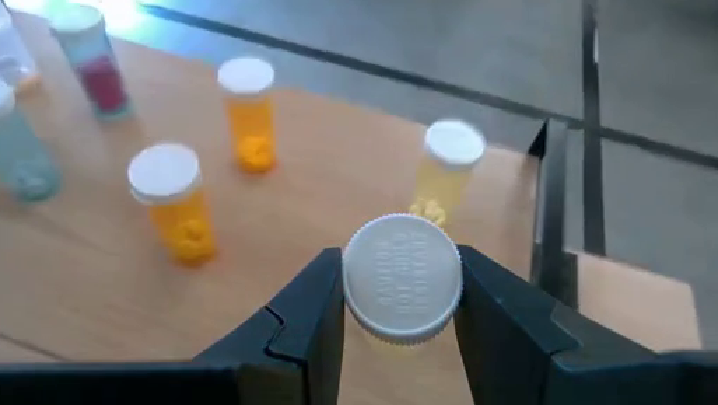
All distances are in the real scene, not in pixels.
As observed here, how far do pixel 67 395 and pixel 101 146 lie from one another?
0.848ft

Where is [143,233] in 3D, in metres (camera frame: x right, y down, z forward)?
(-0.108, 0.015, 0.227)

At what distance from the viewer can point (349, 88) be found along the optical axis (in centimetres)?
182.4

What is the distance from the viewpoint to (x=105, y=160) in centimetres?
25.1

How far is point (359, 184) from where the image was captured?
0.260 metres

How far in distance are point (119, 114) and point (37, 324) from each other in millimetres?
130

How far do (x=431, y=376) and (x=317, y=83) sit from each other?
1731 millimetres

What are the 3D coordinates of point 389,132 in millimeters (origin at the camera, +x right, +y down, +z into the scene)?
(20, -44, 286)

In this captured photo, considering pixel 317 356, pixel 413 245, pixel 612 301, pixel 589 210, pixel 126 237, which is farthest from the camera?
pixel 589 210

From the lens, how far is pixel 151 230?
8.99 inches

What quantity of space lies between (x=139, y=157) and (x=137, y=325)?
7.6 cm

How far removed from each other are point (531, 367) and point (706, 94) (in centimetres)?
258.6

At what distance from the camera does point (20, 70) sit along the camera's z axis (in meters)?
0.275

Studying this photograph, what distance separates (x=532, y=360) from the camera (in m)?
0.066

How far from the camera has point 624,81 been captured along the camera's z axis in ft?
6.710

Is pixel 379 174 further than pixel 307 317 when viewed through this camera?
Yes

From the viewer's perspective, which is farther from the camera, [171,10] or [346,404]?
[171,10]

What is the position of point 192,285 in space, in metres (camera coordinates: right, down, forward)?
(-0.078, 0.039, 0.214)

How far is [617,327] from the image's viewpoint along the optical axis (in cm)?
38.3

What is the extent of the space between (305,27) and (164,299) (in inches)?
79.75

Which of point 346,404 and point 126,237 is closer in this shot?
point 346,404

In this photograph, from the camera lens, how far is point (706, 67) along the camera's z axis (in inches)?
85.79

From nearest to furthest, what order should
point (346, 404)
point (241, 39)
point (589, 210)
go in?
point (346, 404) → point (589, 210) → point (241, 39)
